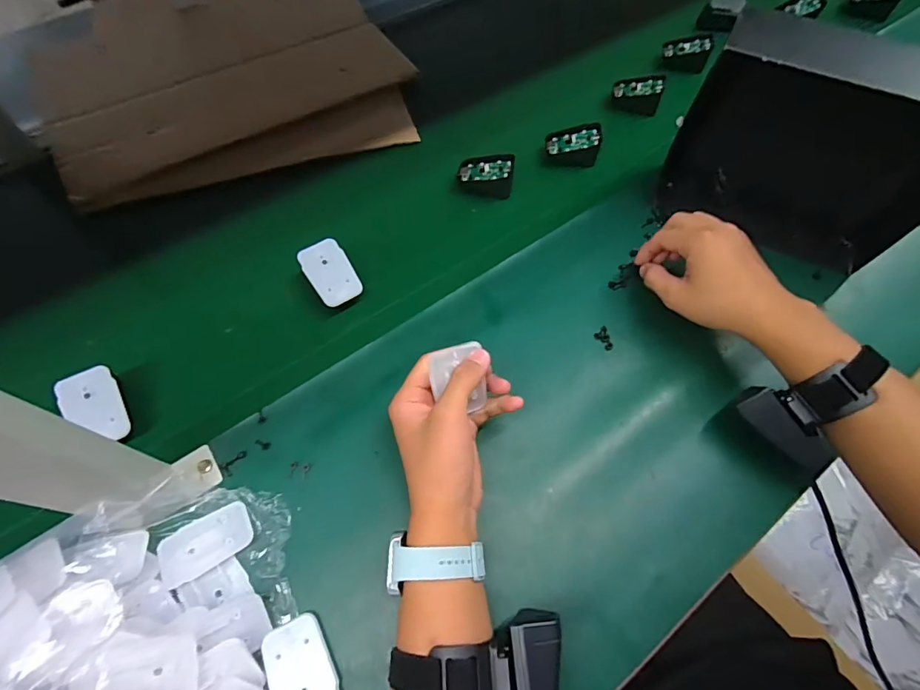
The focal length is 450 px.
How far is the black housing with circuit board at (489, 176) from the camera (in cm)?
55.2
